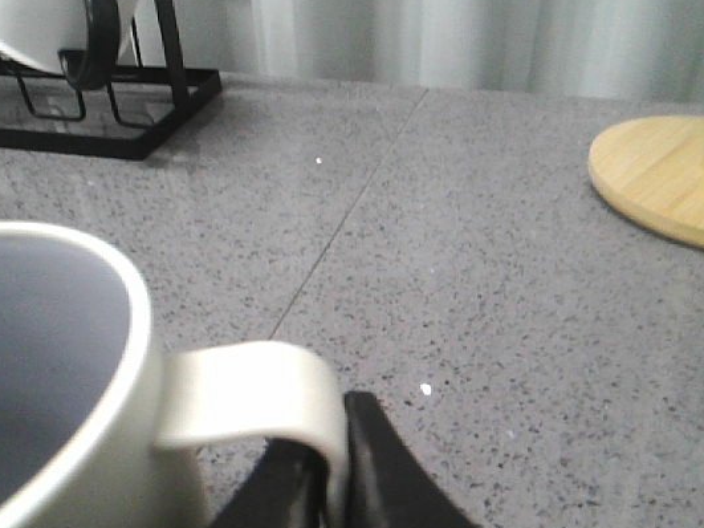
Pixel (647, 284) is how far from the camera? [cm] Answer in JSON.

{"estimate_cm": 27.6}

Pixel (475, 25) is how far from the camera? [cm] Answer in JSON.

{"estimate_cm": 47.7}

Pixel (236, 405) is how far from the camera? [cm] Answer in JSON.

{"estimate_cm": 9.4}

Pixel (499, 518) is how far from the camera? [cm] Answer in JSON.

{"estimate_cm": 18.6}

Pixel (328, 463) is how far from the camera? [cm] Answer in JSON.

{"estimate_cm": 9.2}

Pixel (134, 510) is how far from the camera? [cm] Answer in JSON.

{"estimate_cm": 8.6}

